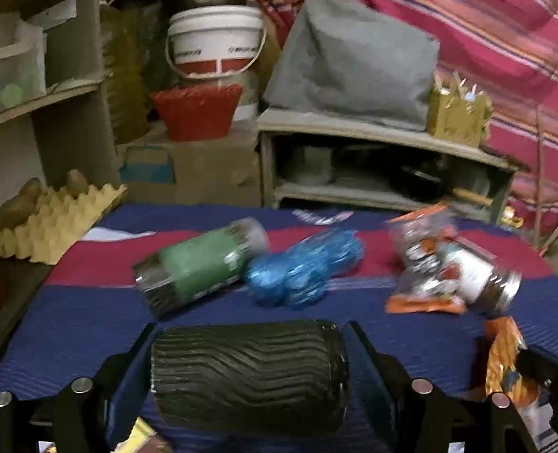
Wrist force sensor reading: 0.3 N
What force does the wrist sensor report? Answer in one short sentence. The wrist sensor reports a force of 0.3 N.
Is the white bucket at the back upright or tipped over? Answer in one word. Upright
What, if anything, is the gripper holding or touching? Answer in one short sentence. It has a dark, ribbed, rounded object between its fingers.
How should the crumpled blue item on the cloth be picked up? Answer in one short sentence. Pinch it gently from above, since it looks soft and could slip or change shape.
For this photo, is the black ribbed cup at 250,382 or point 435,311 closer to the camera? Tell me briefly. Should be the black ribbed cup at 250,382.
